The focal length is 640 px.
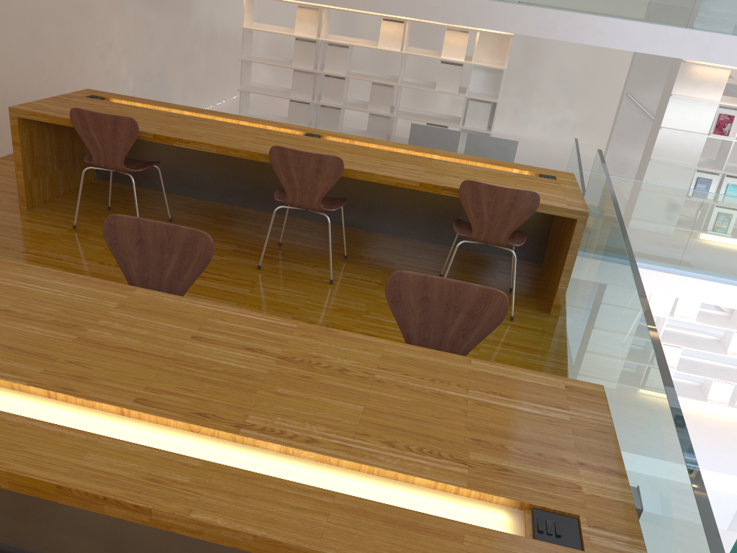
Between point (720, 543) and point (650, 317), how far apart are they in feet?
2.71

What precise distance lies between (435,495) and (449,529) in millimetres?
112

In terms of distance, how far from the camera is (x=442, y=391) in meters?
1.61

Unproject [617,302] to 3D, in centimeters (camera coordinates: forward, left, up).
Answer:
(218, -85, -9)

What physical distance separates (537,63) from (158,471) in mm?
10354

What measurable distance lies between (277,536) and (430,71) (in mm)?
10379

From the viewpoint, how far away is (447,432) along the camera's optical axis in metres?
1.46

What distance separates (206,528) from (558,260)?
277 centimetres

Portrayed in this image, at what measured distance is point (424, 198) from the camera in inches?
160

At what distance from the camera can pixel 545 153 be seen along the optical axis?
9.83m

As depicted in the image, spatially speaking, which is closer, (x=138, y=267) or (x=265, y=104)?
(x=138, y=267)

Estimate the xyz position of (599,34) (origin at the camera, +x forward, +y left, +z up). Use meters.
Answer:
(5.20, -1.88, 1.97)

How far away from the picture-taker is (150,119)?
3.70 metres

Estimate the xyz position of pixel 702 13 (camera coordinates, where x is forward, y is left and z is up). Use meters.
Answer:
(5.10, -2.67, 2.10)

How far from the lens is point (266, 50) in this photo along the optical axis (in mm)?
11046

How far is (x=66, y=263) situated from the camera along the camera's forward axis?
326 centimetres

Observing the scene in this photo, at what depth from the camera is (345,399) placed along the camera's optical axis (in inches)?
59.9

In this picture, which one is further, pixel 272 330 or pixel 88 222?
pixel 88 222

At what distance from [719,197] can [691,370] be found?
2.71 m

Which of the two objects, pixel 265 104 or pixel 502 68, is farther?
pixel 265 104

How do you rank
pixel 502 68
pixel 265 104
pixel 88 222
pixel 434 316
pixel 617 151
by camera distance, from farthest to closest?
pixel 265 104
pixel 617 151
pixel 502 68
pixel 88 222
pixel 434 316

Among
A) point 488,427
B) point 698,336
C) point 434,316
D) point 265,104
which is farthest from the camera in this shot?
point 265,104

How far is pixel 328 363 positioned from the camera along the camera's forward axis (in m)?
1.65
